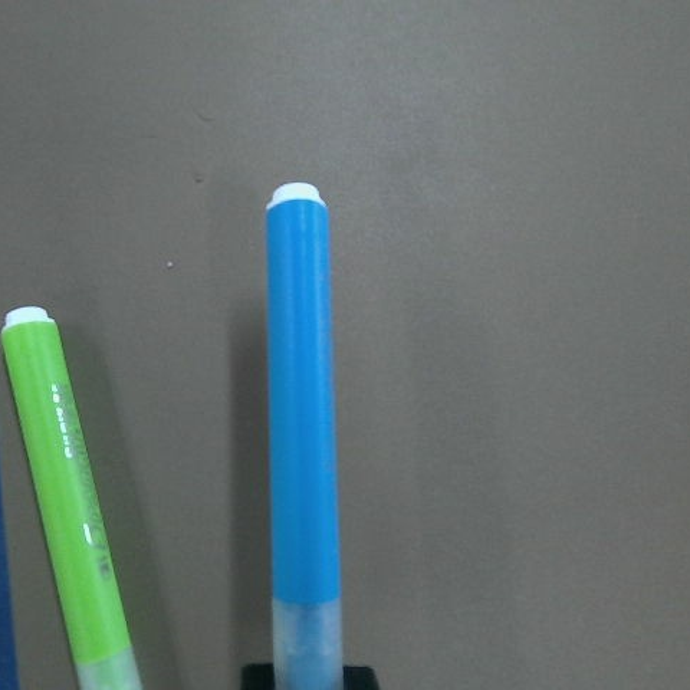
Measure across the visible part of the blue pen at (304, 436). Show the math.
True span ≈ 1.5 cm
Opposite edges: (268, 438), (336, 435)
Apparent span = sqrt((336 - 268)^2 + (438 - 435)^2) = 68 px
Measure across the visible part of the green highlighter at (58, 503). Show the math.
True span ≈ 1.6 cm
Opposite edges: (38, 508), (96, 495)
Apparent span = sqrt((96 - 38)^2 + (508 - 495)^2) = 59 px
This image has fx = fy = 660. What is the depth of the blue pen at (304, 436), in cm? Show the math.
Depth = focal length * true span / apparent span = 660 * 1.5 / 68 = 14.6 cm
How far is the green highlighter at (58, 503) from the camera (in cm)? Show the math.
Depth = focal length * true span / apparent span = 660 * 1.6 / 59 = 17.9 cm
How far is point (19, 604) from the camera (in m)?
0.183
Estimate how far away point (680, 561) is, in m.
0.186
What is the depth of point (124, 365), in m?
0.195
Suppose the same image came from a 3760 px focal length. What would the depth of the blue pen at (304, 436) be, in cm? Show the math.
Depth = focal length * true span / apparent span = 3760 * 1.5 / 68 = 82.9 cm
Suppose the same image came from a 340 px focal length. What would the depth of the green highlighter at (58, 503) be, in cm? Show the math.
Depth = focal length * true span / apparent span = 340 * 1.6 / 59 = 9.2 cm
